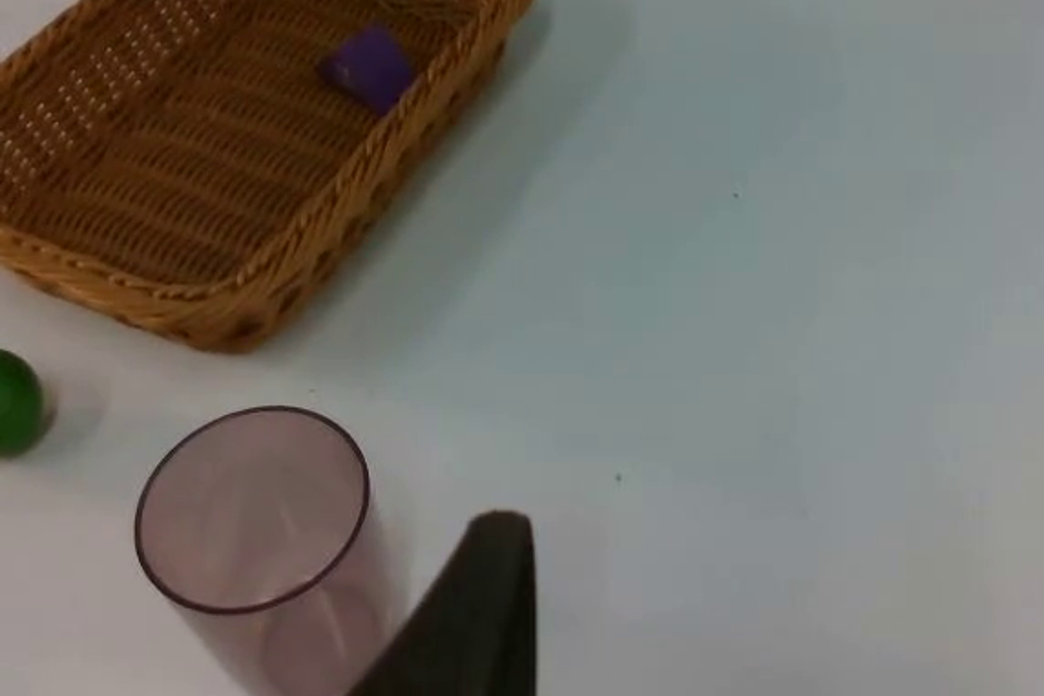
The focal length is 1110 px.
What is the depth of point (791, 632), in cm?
40.7
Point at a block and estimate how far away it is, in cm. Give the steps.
Pixel: (369, 66)
Endpoints: (347, 94), (398, 43)
Span in the image = √((398 - 347)² + (94 - 43)²) = 72 px
True span ≈ 3.8 cm
Distance from the camera = focal length × true span / span in the image = 1110 × 3.8 / 72 = 58.6 cm
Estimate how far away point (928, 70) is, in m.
0.61
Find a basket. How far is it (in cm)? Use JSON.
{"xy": [201, 311], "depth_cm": 43.3}
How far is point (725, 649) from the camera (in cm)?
40.3
